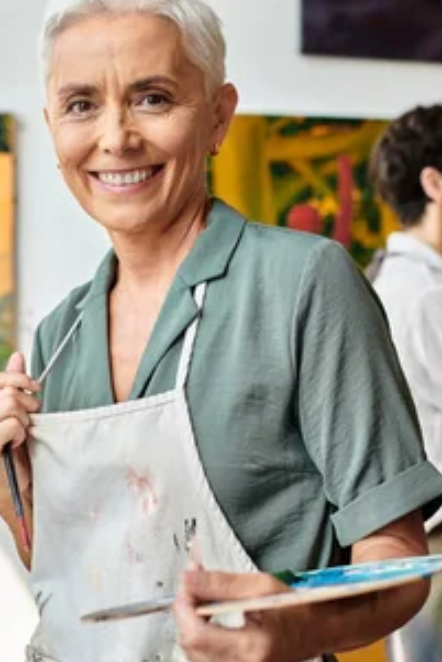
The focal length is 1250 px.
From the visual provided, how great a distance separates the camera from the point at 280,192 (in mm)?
3287

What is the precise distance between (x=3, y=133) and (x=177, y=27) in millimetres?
2012

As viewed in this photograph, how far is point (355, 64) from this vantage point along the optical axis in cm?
334

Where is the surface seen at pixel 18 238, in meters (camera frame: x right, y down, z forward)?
(-0.51, -0.23, 3.16)

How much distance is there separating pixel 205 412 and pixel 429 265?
1251 mm

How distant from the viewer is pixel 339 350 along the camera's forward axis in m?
1.12

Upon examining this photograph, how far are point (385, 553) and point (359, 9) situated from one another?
2453 millimetres

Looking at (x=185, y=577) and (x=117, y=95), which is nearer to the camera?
(x=185, y=577)

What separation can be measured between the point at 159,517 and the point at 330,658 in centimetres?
23

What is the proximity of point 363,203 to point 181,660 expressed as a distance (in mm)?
2310

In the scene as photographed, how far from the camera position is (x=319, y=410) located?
1.13 metres

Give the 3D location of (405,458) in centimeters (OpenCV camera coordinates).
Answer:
(17, 12, 112)

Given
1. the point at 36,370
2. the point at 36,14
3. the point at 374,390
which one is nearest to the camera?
the point at 374,390

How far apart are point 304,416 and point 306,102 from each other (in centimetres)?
228

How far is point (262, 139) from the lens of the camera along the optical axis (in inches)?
129

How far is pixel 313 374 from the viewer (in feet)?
3.70

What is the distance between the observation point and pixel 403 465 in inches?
44.1

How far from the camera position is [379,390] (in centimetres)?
112

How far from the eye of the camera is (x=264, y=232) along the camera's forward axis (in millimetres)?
1209

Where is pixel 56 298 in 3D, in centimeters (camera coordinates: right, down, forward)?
(-42, -8, 320)

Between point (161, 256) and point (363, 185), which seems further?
point (363, 185)

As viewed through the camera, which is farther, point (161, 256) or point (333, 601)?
point (161, 256)

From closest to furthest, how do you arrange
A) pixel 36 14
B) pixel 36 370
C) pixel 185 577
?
pixel 185 577
pixel 36 370
pixel 36 14
